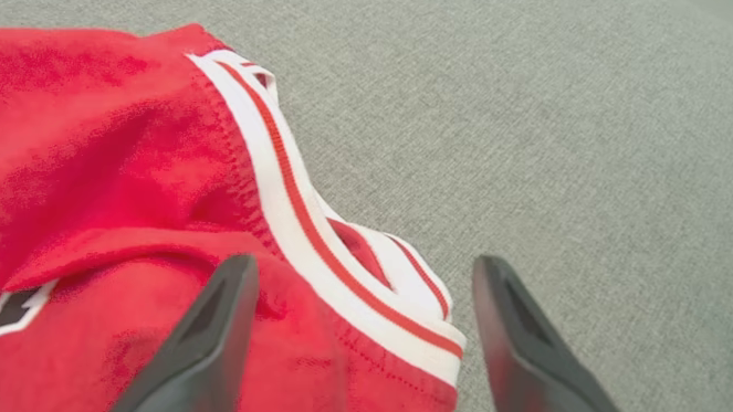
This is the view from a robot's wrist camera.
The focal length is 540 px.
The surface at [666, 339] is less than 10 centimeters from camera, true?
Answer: No.
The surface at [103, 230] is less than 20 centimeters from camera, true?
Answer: Yes.
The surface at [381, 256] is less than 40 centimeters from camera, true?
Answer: Yes.
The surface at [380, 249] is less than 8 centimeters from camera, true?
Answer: No.
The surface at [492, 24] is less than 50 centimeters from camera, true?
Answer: Yes.
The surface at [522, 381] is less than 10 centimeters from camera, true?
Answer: Yes.
